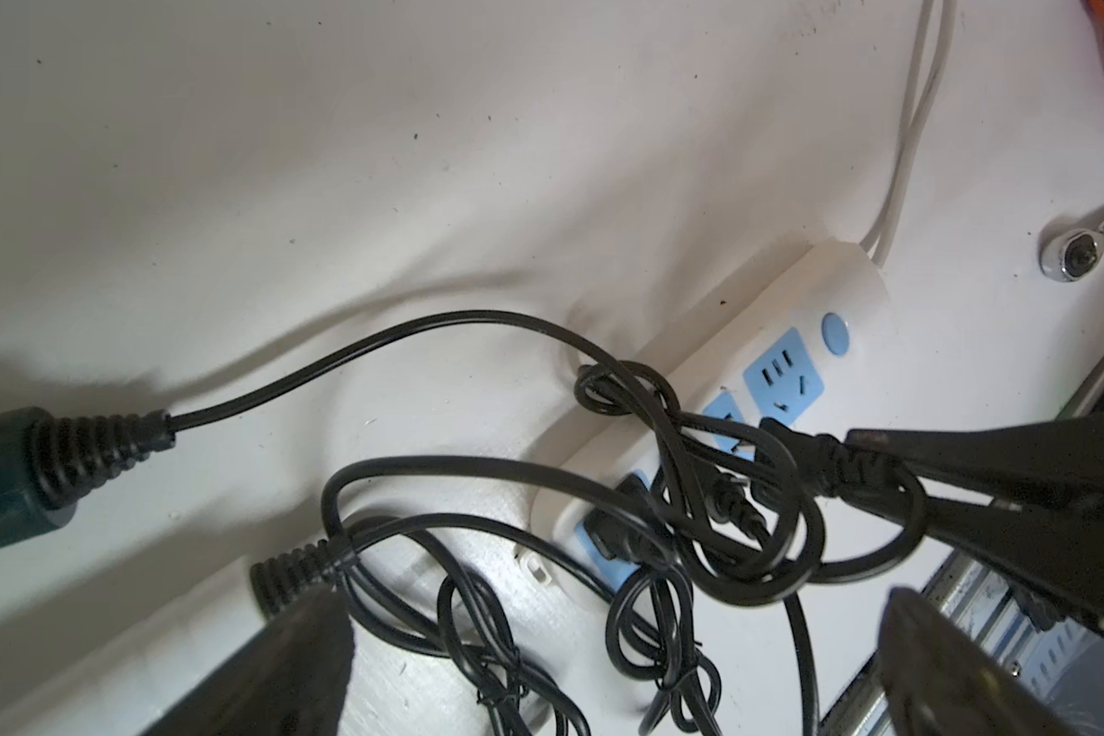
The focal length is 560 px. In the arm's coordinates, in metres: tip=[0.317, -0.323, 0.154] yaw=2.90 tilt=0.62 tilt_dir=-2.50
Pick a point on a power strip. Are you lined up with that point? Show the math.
Power strip: at (790, 362)
Spot straight below the gripper: (469, 438)
Error right in the image: about 0.131 m
Error up in the image: about 0.024 m
Image right, in the arm's axes = (cos(yaw), sin(yaw)) = (cos(2.90), sin(2.90)) = (-0.971, 0.239)
Image up, in the arm's axes = (-sin(yaw), cos(yaw)) = (-0.239, -0.971)
Move = error right * image right + error up * image up = 0.131 * (-0.971, 0.239) + 0.024 * (-0.239, -0.971) = (-0.133, 0.008) m
Target = tip + move = (0.317, -0.323) + (-0.133, 0.008) = (0.184, -0.315) m
Distance to move = sqrt((-0.133)^2 + 0.008^2) = 0.133 m
Lined up (within 0.02 m)? 0.133 >= 0.02, so no
